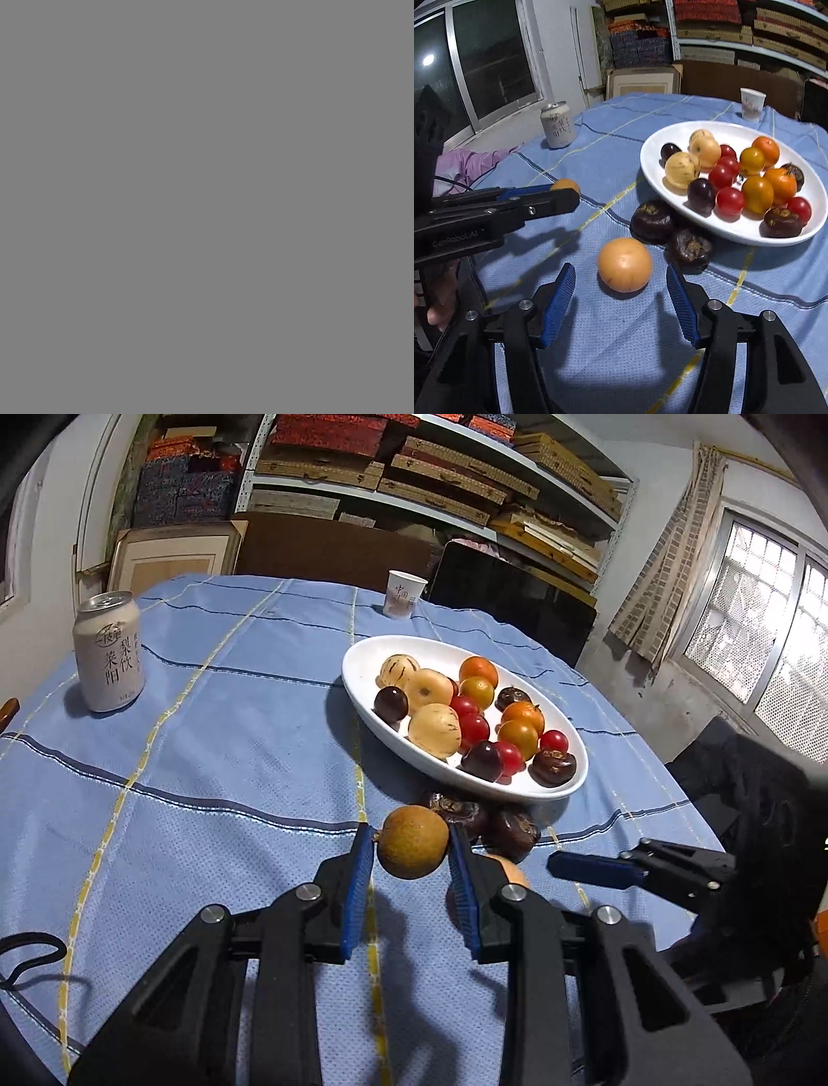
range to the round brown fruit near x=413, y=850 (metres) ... 0.112
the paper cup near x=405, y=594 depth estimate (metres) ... 0.515
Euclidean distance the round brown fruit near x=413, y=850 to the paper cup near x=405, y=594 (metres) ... 0.515
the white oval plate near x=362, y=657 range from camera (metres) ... 0.303
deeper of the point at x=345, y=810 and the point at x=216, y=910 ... point at x=345, y=810
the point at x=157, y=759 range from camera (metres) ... 0.166
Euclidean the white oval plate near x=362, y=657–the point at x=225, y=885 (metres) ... 0.242
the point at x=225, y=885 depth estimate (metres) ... 0.130
